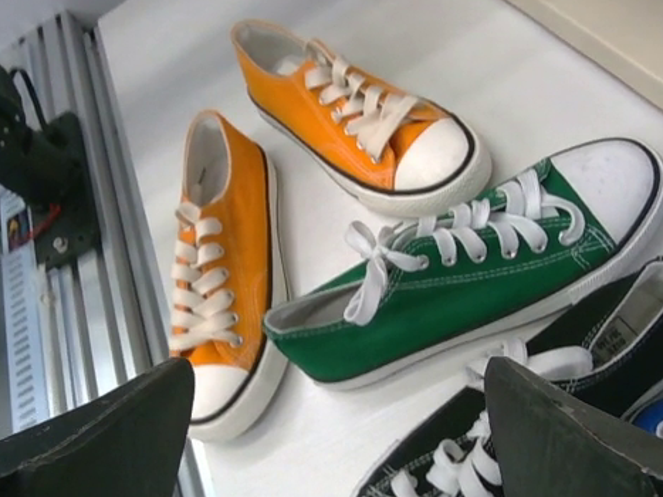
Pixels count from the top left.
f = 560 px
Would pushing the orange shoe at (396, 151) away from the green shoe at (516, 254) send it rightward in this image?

No.

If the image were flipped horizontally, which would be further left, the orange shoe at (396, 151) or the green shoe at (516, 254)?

The green shoe.

